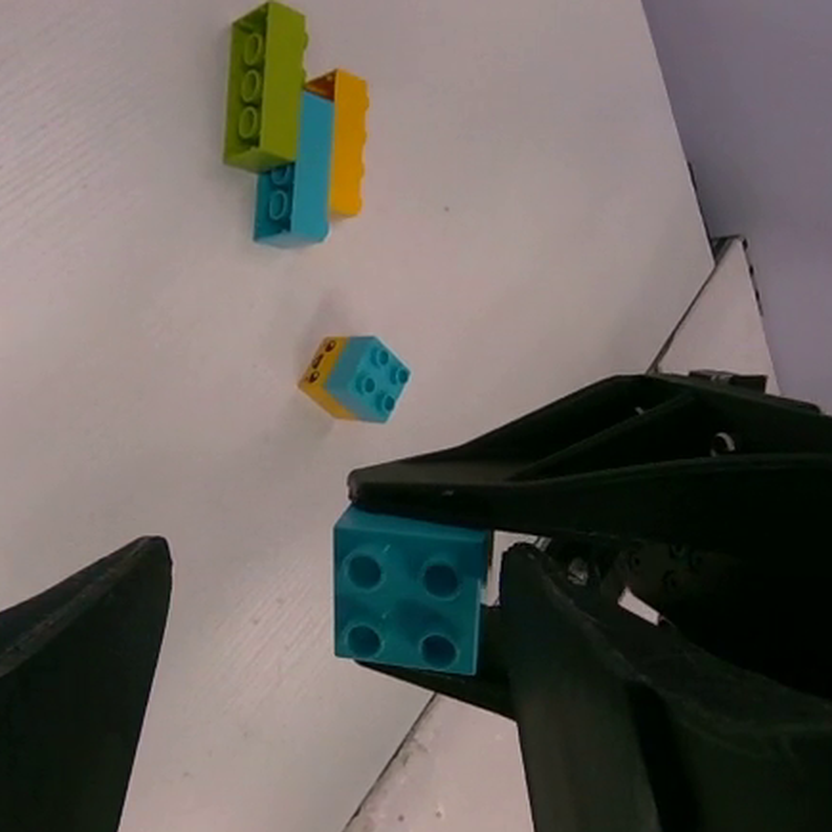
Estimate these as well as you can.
Prompt: What is the fingertip distance to the lime green brick?
Response: about 10.3 inches

